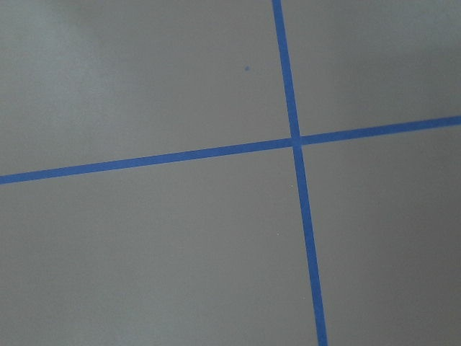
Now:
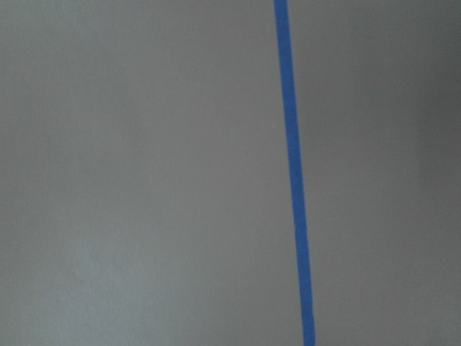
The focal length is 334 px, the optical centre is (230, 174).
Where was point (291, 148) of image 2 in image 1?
[313, 308]
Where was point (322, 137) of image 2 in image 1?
[336, 302]
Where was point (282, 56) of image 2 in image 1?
[308, 240]
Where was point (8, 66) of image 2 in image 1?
[109, 233]
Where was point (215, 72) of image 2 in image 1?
[258, 248]
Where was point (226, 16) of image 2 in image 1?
[268, 210]
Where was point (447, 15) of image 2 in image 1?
[428, 219]
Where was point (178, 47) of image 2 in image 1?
[233, 229]
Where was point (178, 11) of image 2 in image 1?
[234, 203]
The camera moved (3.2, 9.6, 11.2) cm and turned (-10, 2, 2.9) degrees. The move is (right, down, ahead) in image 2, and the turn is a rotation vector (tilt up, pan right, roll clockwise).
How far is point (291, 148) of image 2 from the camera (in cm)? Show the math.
Match in image 1: (313, 308)
Lens distortion: small
With the camera's turn undone = (313, 308) rotated by (10, -2, -2.9) degrees = (302, 240)
Disparity in y = 240 - 148 = 92 px
Pixels from centre = 240 - 174 = 66 px
Depth = (focal length * move down - pixels from centre * move ahead) / disparity = (334 * 9.6 - 66 * 11.2) / 92 = (3206.4 - 739.2) / 92 = 2467.2 / 92 = 26.8 cm
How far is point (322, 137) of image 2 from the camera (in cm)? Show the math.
Match in image 1: (336, 302)
Lens distortion: small
With the camera's turn undone = (336, 302) rotated by (10, -2, -2.9) degrees = (323, 233)
Disparity in y = 233 - 137 = 96 px
Pixels from centre = 233 - 174 = 59 px
Depth = (focal length * move down - pixels from centre * move ahead) / disparity = (334 * 9.6 - 59 * 11.2) / 96 = (3206.4 - 660.8) / 96 = 2545.6 / 96 = 26.5 cm
